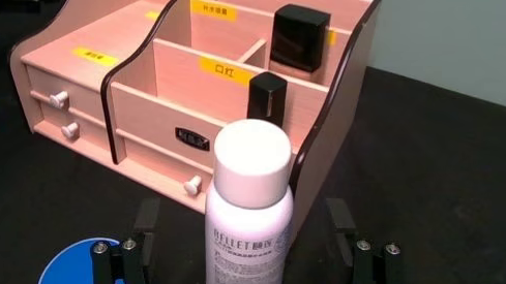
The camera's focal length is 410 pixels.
> How wide is the round white cap at pixel <253, 149> where the fingers would close on it? [cm] A rough figure will do.
3 centimetres
> Find the real distance, not the image one, between the white bottle at pixel <248, 195> and the round white cap at pixel <253, 149>. [cm] A rough figure will do.
2 centimetres
